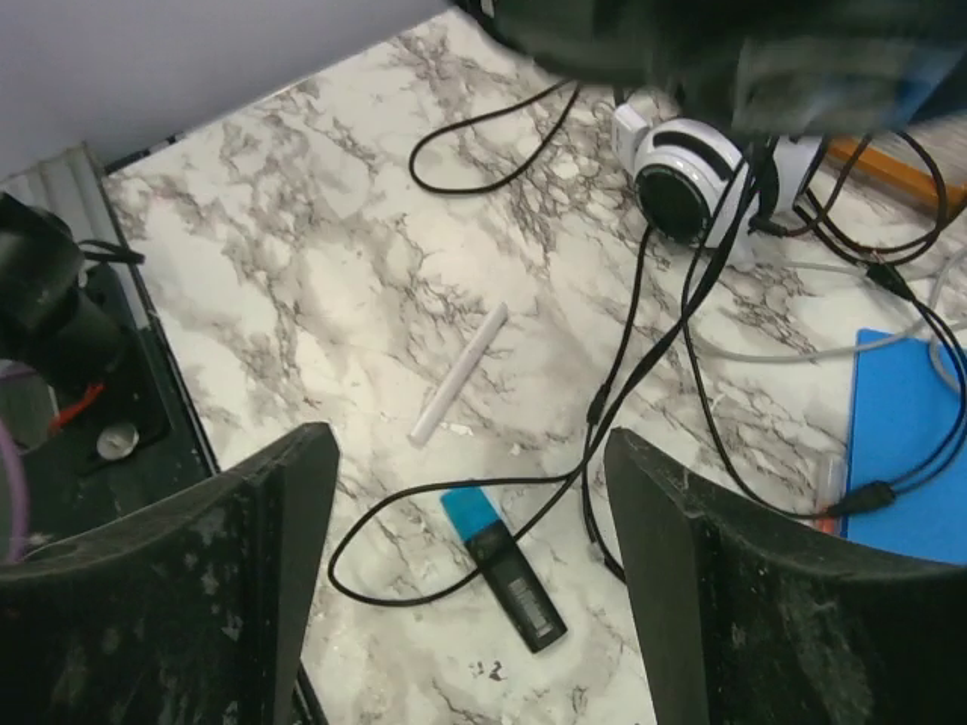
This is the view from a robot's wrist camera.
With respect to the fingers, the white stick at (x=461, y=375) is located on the left.
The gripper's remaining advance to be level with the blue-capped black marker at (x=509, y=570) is two inches.
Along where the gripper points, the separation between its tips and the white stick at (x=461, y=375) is seven inches.
